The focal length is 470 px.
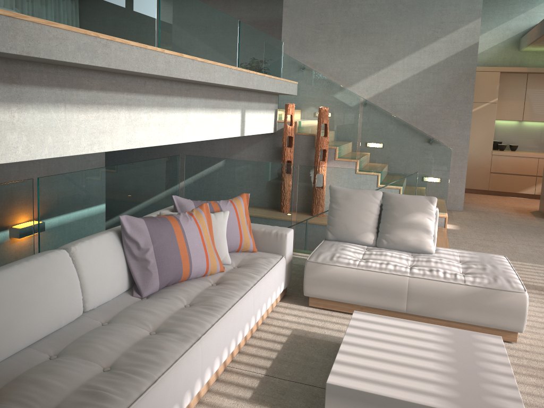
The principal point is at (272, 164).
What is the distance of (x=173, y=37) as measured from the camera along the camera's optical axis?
13.2 ft

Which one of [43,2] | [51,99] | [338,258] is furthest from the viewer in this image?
[338,258]

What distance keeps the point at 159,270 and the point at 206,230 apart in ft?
1.51

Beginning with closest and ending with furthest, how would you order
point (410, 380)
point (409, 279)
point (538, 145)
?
point (410, 380), point (409, 279), point (538, 145)

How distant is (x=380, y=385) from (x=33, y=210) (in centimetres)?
268

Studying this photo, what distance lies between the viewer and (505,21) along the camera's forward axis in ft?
31.8

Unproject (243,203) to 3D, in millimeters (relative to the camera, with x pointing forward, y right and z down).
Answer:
(3841, -233, 320)

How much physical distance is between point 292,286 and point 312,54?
5.21 meters

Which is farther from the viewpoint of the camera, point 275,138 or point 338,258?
point 275,138

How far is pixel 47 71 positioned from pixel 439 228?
544 cm

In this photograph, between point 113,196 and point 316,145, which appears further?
point 316,145

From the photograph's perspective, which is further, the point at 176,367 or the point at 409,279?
the point at 409,279

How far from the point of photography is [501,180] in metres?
9.46

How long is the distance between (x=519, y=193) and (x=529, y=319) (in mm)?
6456

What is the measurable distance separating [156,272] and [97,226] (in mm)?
1511

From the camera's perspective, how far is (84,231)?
402cm

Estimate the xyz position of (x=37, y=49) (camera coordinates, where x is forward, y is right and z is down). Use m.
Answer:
(2.39, -1.19, -0.58)

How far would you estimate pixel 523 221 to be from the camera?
724 cm

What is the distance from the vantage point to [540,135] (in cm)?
971

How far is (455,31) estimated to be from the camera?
7.59m

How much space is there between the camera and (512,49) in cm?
971

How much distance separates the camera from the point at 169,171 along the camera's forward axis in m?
5.28

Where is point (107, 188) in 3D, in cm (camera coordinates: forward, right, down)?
(426, -149, 22)
